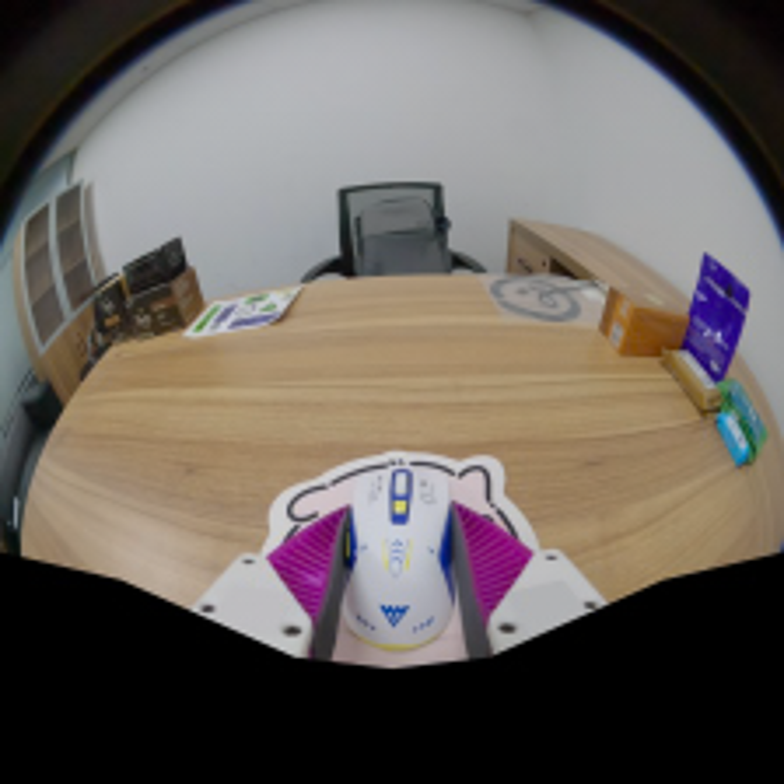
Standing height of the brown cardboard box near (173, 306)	3 inches.
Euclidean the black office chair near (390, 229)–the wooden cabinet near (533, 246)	21 inches.
